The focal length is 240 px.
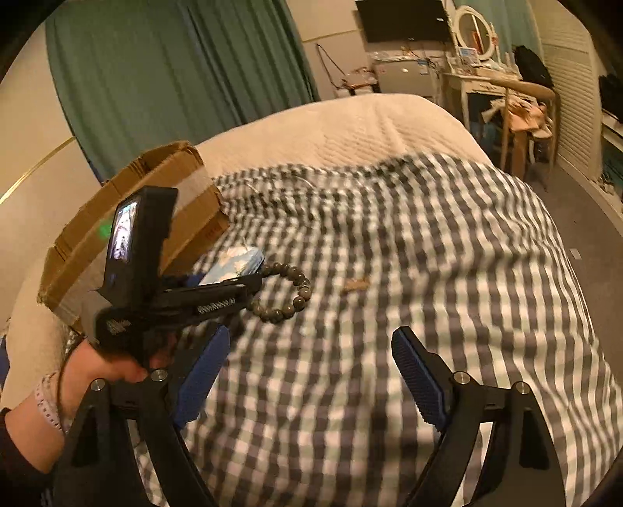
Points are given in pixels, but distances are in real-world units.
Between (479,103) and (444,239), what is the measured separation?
1.81 metres

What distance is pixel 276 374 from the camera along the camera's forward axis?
6.71 inches

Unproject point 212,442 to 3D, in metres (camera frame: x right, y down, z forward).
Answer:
(-0.078, 0.143, 0.138)

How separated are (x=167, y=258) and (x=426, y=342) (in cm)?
29.2

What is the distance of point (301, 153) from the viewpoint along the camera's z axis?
0.38 m

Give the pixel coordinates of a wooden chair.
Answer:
[520, 86]

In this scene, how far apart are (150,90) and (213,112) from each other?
2.506 ft

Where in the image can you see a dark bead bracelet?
(290, 293)

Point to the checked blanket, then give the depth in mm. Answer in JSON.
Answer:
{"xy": [428, 242], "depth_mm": 201}

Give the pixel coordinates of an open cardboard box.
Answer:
[97,251]

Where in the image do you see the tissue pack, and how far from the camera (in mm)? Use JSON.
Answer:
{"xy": [238, 263], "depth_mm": 242}

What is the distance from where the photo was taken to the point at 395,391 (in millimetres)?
134

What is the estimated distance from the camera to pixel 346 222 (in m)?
0.27

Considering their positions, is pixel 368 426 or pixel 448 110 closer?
pixel 368 426

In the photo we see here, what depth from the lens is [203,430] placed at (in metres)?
0.15

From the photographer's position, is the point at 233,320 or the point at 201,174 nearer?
the point at 233,320

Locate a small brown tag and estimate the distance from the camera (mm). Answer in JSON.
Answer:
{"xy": [356, 285], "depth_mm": 225}

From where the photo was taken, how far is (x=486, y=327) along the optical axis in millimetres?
129

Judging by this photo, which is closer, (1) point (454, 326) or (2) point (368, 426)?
(2) point (368, 426)

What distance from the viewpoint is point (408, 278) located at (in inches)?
7.90

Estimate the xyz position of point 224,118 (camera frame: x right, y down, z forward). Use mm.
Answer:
(-849, -1398, 1954)

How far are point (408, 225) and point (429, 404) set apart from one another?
0.19m

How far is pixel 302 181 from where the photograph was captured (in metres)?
0.33
